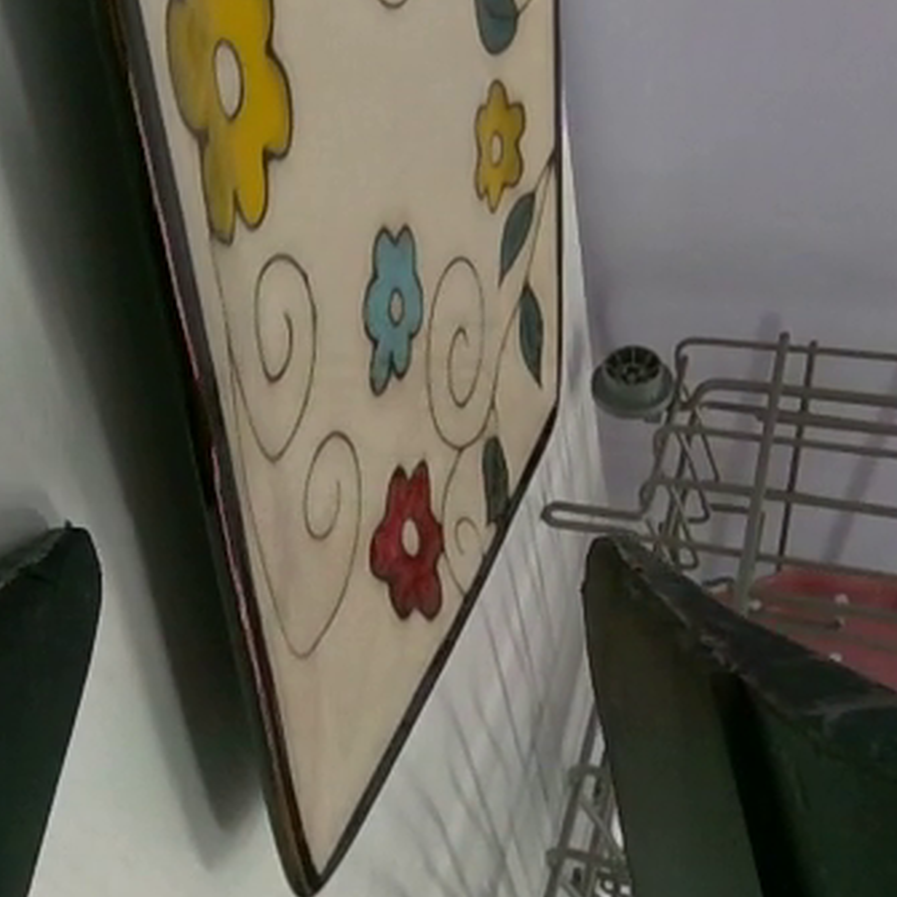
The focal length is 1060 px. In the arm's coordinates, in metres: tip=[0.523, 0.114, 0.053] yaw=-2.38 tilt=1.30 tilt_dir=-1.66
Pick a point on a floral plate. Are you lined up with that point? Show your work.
Floral plate: pixel (338, 319)
Going straight down, the gripper lands at: (112, 529)
Offset right in the image ~ 0.060 m
Offset up in the image ~ 0.027 m
Image right, in the arm's axes = (cos(yaw), sin(yaw)) = (cos(-2.38), sin(-2.38)) = (-0.724, -0.690)
Image up, in the arm's axes = (-sin(yaw), cos(yaw)) = (0.690, -0.724)
Move = offset right * image right + offset up * image up = 0.060 * (-0.724, -0.690) + 0.027 * (0.690, -0.724) = (-0.025, -0.061) m
Goal = tip + move = (0.523, 0.114) + (-0.025, -0.061) = (0.498, 0.053) m
Distance to move = sqrt((-0.025)**2 + (-0.061)**2) = 0.066 m
Lined up (within 0.02 m)? 0.066 >= 0.02, so no
